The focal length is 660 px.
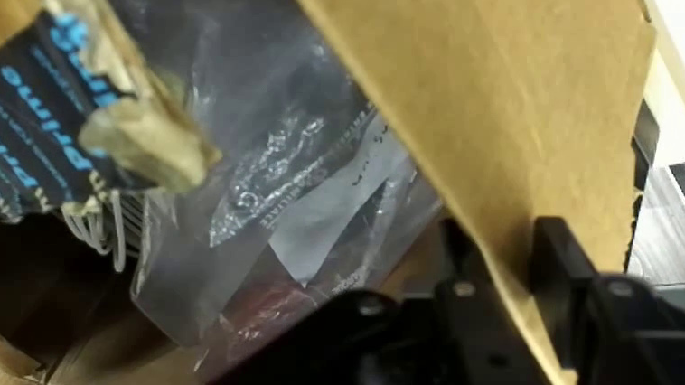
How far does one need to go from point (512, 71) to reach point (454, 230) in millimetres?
61

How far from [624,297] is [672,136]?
340mm

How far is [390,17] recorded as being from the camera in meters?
0.152

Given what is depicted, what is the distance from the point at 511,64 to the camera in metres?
0.191

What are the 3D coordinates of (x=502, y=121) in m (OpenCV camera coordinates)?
(0.044, -0.020, 0.180)

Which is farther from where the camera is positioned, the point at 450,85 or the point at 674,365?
the point at 450,85

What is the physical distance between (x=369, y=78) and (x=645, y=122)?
323 millimetres

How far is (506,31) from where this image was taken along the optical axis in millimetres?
192

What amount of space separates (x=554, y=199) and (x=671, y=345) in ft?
0.323

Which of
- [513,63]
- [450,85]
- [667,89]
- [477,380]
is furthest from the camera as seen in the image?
[667,89]

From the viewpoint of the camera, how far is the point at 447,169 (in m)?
0.157

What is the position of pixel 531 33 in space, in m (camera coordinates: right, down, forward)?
(0.060, -0.050, 0.205)

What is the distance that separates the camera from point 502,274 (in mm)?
163

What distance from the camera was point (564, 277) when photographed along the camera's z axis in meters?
0.142

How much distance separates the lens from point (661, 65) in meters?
0.393

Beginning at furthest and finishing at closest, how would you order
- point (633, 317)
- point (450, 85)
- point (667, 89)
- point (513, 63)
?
1. point (667, 89)
2. point (513, 63)
3. point (450, 85)
4. point (633, 317)

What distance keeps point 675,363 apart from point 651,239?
1.818m

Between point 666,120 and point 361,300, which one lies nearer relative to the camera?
point 361,300

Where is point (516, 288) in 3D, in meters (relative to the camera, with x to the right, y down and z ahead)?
(0.045, 0.025, 0.167)

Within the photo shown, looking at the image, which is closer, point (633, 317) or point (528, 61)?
point (633, 317)

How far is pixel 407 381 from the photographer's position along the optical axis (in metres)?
0.121

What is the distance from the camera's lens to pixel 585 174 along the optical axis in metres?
0.216
